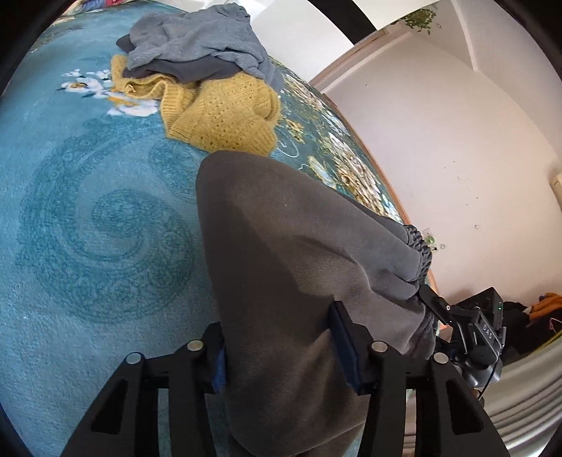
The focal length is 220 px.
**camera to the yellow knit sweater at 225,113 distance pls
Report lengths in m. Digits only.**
0.223

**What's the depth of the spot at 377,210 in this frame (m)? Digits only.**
0.592

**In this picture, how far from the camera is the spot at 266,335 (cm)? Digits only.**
9.3

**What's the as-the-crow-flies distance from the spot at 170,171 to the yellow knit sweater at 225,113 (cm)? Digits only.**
11.5

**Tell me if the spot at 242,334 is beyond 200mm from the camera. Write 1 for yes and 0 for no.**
0

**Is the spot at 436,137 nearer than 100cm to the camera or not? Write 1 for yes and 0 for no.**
0

